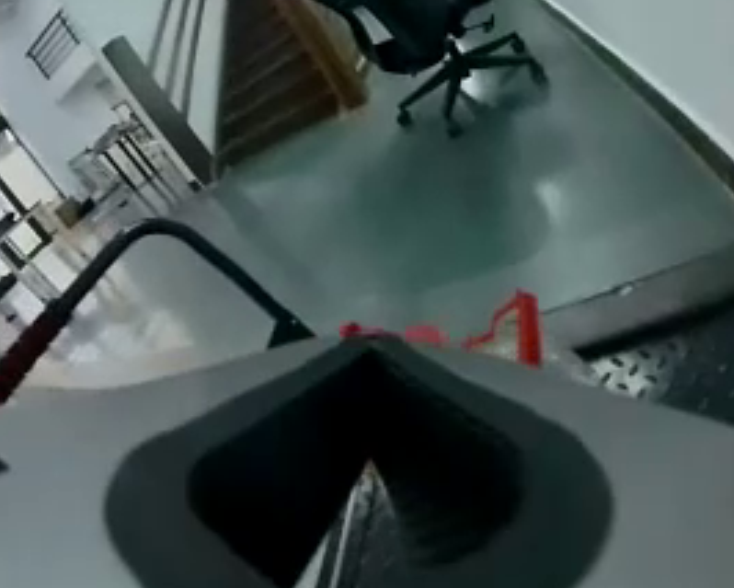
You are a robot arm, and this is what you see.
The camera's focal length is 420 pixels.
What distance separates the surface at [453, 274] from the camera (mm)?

~1004mm

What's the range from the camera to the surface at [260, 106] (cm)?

~295.6cm

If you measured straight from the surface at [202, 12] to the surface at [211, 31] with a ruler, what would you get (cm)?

~22.8cm

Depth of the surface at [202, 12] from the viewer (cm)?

~329.0cm

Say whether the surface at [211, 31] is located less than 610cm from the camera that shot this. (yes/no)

yes

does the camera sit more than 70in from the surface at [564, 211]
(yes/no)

no

